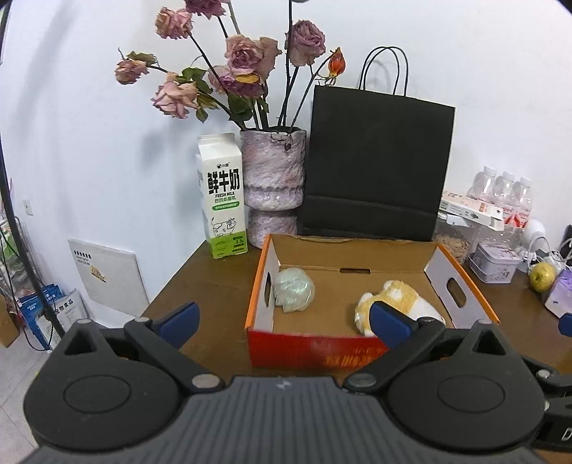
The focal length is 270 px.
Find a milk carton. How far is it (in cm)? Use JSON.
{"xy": [219, 160], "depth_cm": 43.0}
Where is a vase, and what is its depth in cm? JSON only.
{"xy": [272, 157], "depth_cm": 44.3}
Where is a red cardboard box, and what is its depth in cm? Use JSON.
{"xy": [318, 337], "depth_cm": 25.6}
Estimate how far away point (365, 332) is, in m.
0.319
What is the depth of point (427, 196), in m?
0.423
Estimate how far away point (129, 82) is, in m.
0.371
